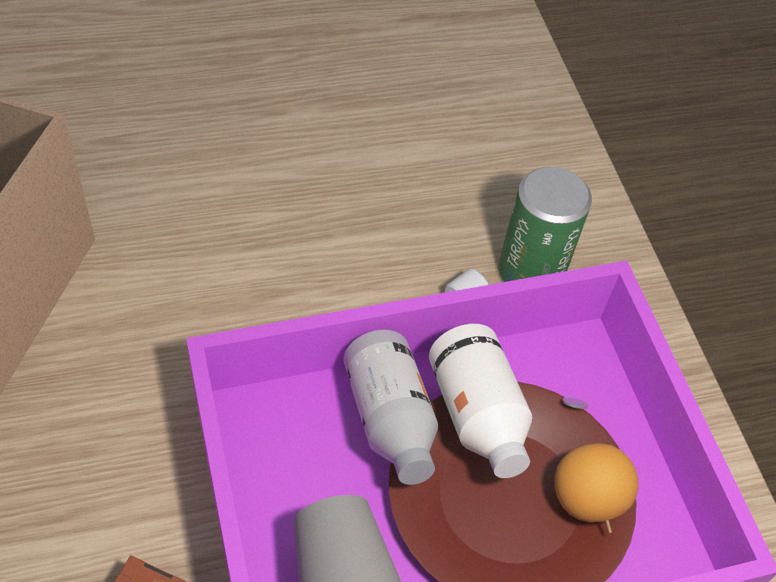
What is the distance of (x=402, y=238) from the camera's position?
40.87 inches

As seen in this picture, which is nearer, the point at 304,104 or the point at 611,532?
the point at 611,532

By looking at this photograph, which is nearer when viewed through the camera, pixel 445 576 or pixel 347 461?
pixel 445 576

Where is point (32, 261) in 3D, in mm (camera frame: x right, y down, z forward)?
(-304, -25, 890)

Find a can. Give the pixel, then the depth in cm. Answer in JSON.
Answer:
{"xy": [544, 223], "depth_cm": 91.5}

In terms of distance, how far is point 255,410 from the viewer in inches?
35.83

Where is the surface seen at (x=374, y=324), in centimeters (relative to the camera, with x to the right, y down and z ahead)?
(-1.1, 2.9, 89.9)

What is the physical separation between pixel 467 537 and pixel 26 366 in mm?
414

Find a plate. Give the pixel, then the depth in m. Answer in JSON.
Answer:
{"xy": [511, 513], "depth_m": 0.868}

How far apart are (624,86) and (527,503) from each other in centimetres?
182.3

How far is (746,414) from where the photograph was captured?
1997 mm

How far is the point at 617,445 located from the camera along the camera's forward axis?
896 millimetres

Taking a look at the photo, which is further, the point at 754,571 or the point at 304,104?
the point at 304,104

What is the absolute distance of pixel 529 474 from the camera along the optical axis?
890 mm

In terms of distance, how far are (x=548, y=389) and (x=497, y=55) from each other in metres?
0.458

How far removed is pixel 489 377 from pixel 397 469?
107 mm

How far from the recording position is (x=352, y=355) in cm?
89.1

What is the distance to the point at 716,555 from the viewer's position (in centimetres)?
85.0

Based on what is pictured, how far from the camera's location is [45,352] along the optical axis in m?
0.931
